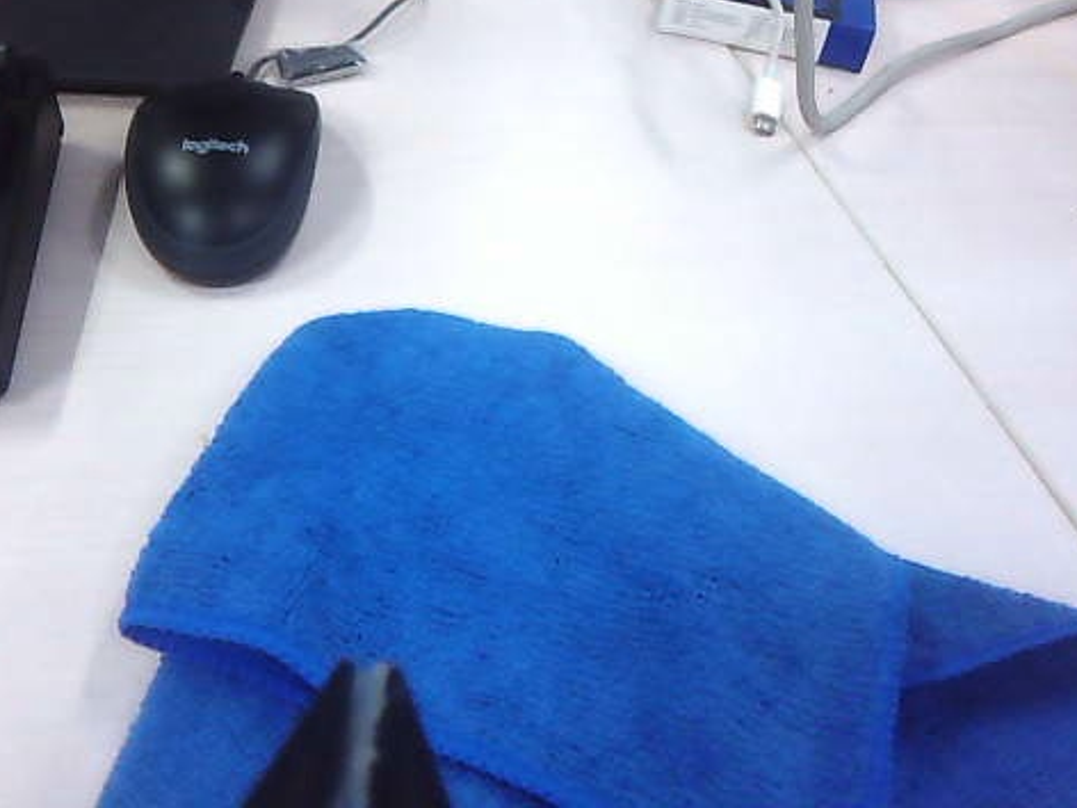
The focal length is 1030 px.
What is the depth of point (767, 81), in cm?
44.9
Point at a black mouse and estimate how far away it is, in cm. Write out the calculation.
Position in the image: (217, 151)
Edge pixels: (127, 159), (307, 199)
Size in pixels = √((307 - 127)² + (199 - 159)²) = 184 px
Actual size ≈ 5.7 cm
Depth = focal length × actual size / size in pixels = 1030 × 5.7 / 184 = 31.9 cm
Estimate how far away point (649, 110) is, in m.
0.440
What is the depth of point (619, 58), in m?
0.476
